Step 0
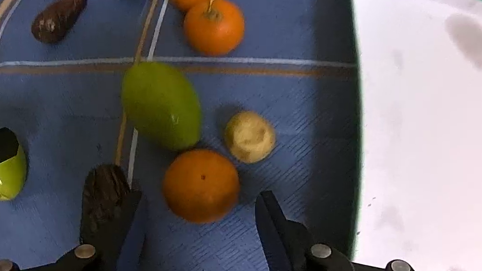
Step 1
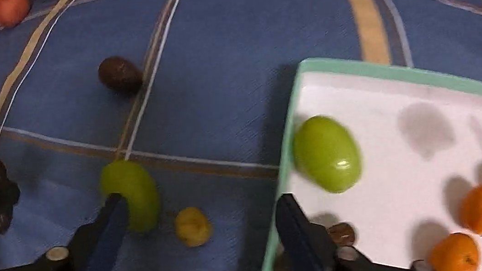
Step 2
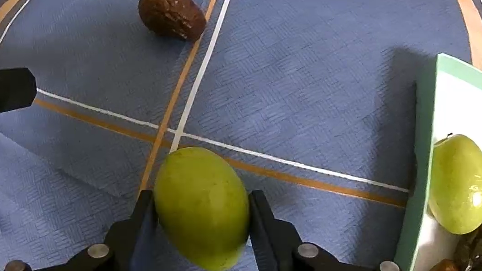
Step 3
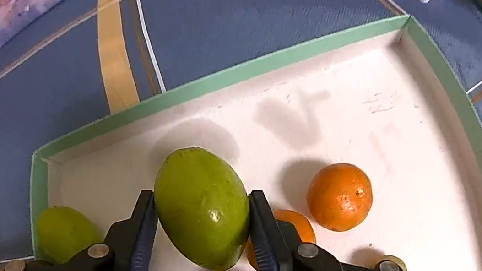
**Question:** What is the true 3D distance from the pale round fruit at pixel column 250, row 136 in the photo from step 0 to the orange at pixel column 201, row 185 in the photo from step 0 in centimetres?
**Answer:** Approximately 3.1 cm.

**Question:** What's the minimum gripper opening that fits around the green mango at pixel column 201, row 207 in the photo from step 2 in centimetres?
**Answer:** Approximately 3.6 cm.

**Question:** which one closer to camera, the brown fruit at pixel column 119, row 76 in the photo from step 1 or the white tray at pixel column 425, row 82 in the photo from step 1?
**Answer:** The white tray.

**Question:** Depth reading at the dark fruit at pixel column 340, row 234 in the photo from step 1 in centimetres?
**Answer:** Approximately 13.7 cm.

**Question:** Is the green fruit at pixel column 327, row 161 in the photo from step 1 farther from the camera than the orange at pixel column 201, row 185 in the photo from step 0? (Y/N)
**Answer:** Y.

